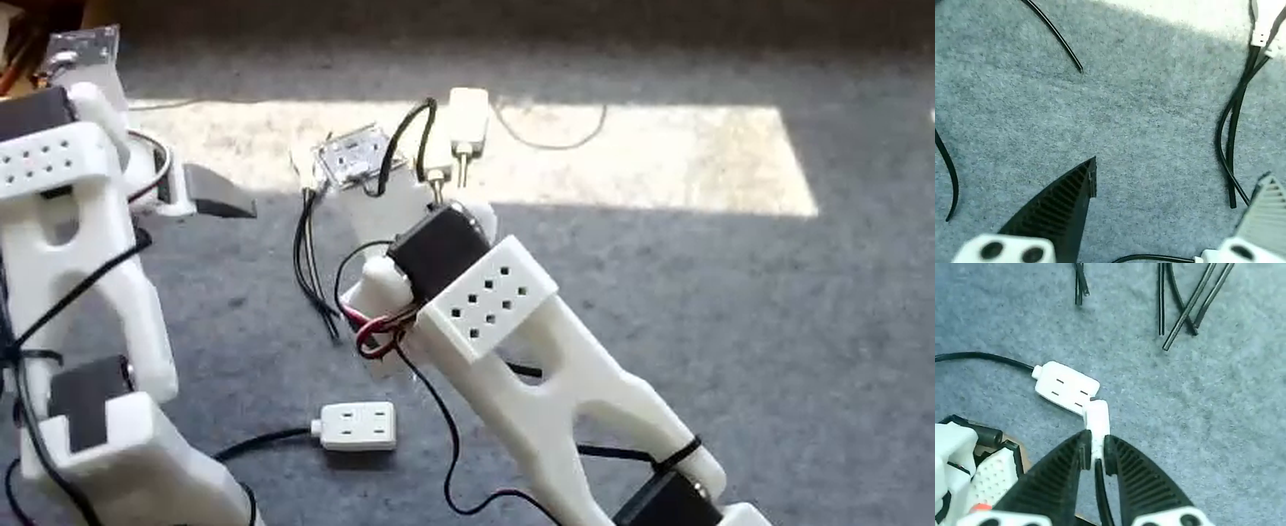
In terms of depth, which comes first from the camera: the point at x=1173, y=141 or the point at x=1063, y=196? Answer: point at x=1063, y=196
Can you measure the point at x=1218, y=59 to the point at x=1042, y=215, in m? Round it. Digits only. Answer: 0.16
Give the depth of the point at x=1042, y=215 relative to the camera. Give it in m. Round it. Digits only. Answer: 0.09
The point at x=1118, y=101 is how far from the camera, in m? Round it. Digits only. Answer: 0.19
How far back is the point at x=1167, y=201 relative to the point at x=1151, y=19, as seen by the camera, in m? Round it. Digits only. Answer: 0.05
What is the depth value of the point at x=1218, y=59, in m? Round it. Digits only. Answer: 0.18
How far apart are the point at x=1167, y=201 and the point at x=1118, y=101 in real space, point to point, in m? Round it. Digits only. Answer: 0.10
